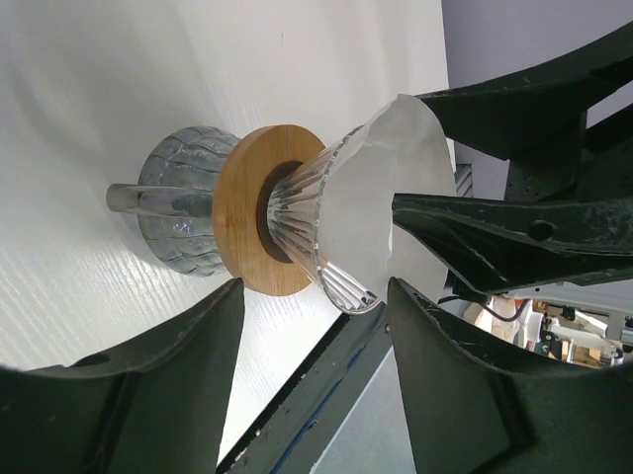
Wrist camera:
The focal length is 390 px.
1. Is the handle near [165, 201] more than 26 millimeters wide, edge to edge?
no
